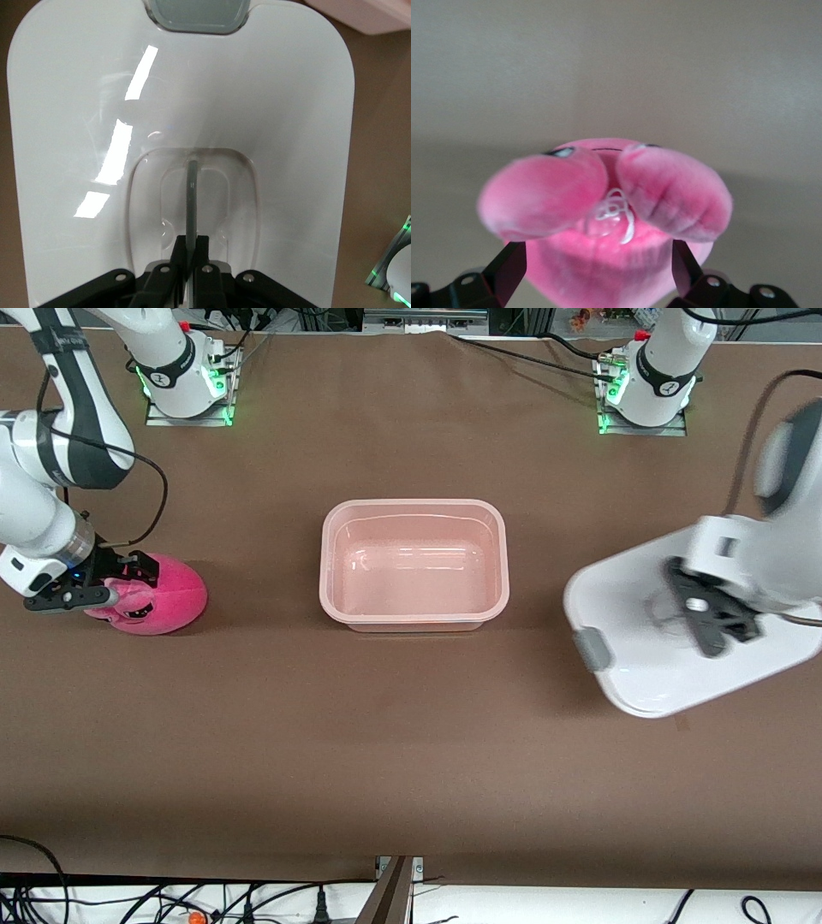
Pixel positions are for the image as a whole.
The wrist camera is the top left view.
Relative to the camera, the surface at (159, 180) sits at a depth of 0.22 m.
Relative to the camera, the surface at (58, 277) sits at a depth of 0.21 m.
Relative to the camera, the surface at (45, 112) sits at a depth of 0.19 m.
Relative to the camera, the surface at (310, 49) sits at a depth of 0.20 m.
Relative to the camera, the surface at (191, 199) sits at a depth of 0.18 m.
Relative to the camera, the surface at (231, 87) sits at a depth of 0.21 m.
